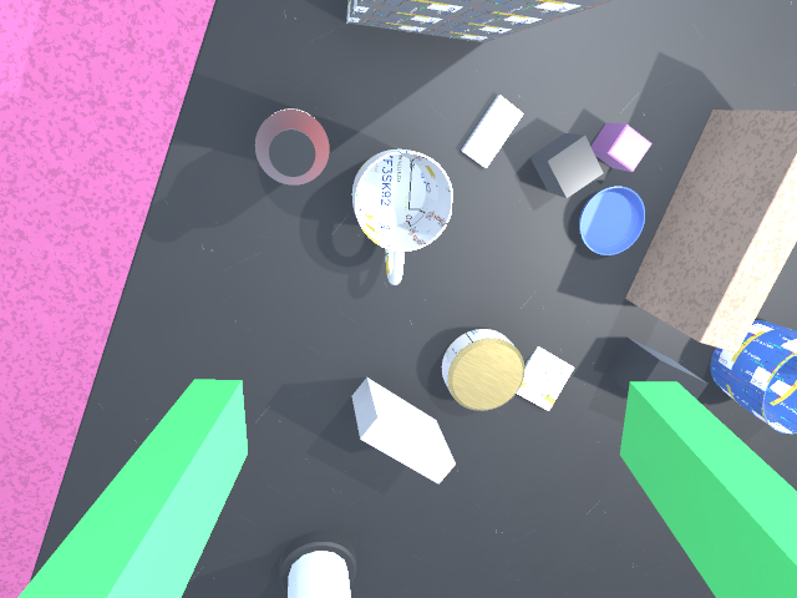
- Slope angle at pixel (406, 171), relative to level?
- 0 deg
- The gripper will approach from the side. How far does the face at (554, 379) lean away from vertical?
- 80 deg
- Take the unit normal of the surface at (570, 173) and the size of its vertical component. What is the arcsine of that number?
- 90 deg
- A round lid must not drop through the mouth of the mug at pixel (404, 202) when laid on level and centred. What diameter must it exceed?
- 3 in
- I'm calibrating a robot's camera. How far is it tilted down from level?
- 68 deg
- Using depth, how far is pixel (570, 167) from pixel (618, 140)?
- 2 in
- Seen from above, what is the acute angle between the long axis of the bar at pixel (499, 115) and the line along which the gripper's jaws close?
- 56 deg
